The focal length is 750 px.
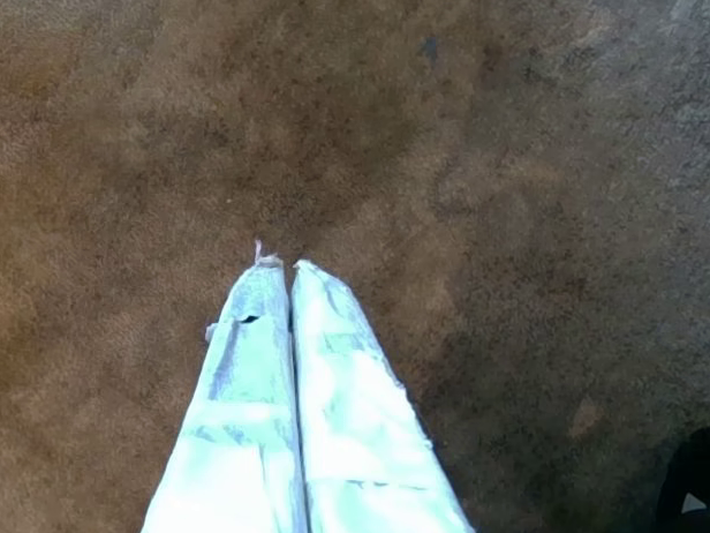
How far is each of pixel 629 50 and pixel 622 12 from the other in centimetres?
2.4

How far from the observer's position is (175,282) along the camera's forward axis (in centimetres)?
50.3

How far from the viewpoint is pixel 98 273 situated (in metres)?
0.493

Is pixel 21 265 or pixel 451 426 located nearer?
pixel 21 265

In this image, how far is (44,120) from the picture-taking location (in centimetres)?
47.9

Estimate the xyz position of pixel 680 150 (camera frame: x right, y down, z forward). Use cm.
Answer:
(21.1, -7.5, 55.0)

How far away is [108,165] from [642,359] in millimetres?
393

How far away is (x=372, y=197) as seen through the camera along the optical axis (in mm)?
520

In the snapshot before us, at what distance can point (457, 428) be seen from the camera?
546 mm

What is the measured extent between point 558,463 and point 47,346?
14.72 inches

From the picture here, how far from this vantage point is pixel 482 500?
1.816ft

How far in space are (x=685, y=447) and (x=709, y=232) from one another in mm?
147

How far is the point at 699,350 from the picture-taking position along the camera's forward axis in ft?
1.861

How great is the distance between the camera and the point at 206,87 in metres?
0.495

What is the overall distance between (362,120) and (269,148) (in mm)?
64

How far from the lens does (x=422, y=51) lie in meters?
0.517

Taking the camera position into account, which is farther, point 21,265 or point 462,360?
point 462,360

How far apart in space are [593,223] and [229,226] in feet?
0.808

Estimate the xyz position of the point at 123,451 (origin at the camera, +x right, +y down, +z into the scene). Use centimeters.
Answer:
(-16.5, 13.3, 50.7)

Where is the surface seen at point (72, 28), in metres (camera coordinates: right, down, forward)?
(-0.186, -0.157, 0.477)

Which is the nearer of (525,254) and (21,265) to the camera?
(21,265)
